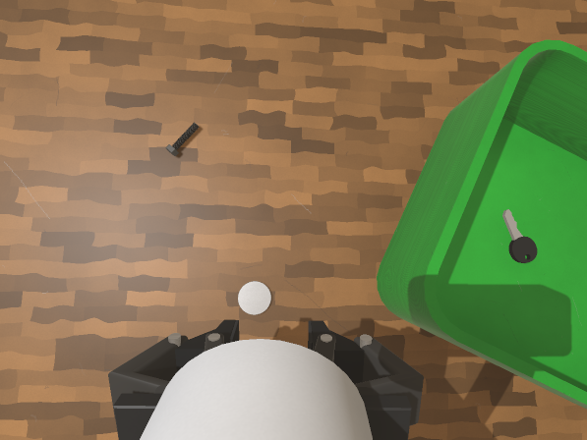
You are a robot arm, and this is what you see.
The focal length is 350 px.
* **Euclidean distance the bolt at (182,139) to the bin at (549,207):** 0.26 m
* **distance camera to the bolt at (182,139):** 0.24 m
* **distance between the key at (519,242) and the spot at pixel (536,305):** 0.05 m
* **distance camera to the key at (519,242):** 0.25 m
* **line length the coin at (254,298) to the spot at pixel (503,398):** 0.18 m
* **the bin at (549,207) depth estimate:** 0.25 m
